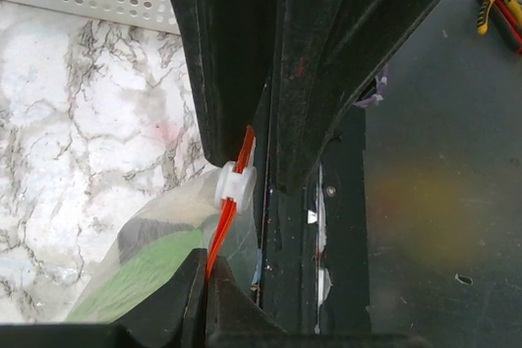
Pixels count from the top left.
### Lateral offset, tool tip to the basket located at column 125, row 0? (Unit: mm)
101mm to the left to line up with the basket located at column 125, row 0.

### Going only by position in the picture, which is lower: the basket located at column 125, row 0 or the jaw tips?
The jaw tips are lower in the picture.

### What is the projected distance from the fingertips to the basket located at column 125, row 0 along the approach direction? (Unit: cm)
The basket located at column 125, row 0 is 37.3cm ahead.

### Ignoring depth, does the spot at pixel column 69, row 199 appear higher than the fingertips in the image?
Yes.

